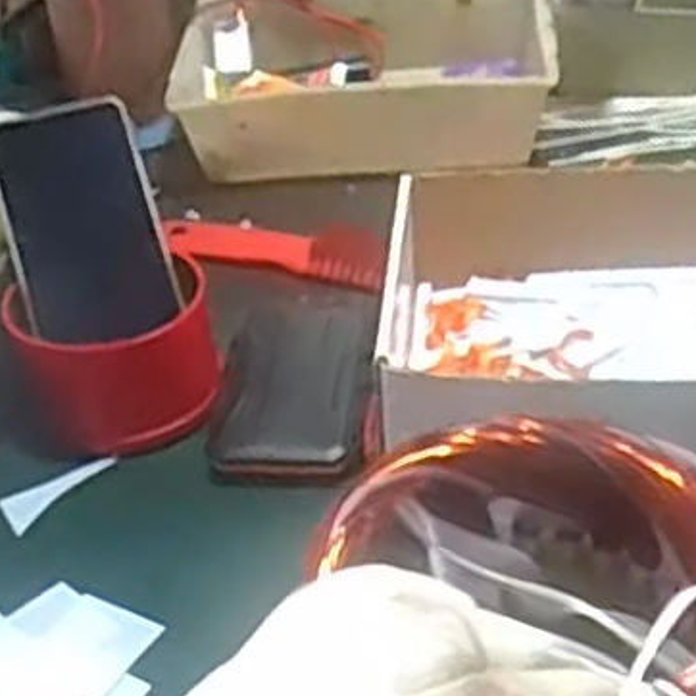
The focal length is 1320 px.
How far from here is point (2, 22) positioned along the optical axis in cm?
97.3

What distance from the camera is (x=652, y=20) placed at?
926 millimetres

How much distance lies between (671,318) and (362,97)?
0.886ft

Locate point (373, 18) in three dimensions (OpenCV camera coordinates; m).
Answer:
(0.018, -0.236, 0.996)

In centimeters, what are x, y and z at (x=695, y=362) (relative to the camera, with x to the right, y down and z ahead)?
(17.6, 0.9, 68.1)

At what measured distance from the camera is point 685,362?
2.227 ft

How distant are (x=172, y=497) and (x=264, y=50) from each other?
455 millimetres

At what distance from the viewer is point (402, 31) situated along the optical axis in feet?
3.272

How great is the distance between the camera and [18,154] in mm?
724

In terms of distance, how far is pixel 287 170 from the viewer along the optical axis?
889 millimetres

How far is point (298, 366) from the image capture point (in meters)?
0.696

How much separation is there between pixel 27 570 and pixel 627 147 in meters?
0.502

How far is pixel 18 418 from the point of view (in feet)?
2.147

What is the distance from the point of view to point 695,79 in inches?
37.25

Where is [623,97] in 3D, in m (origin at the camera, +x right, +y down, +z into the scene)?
(0.186, -0.167, 0.926)
